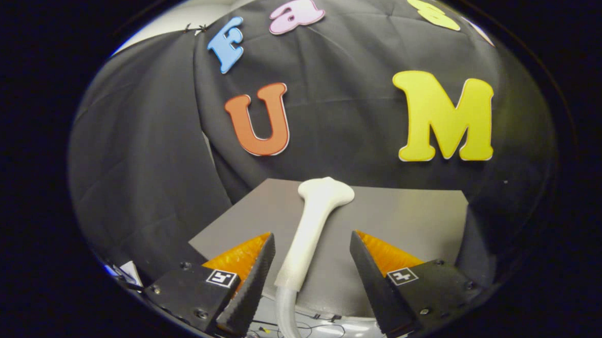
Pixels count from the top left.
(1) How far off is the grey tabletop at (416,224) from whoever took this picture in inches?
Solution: 7.6 in
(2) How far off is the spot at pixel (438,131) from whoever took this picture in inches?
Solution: 12.5 in
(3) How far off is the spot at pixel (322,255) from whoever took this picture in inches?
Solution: 7.4 in
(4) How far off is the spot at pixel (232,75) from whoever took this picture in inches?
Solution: 19.9 in
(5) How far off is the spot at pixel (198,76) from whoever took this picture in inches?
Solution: 20.4 in
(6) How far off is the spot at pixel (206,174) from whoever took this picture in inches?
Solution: 27.0 in
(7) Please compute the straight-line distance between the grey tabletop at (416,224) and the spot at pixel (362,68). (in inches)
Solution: 18.0 in
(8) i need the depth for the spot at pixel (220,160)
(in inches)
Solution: 28.4 in
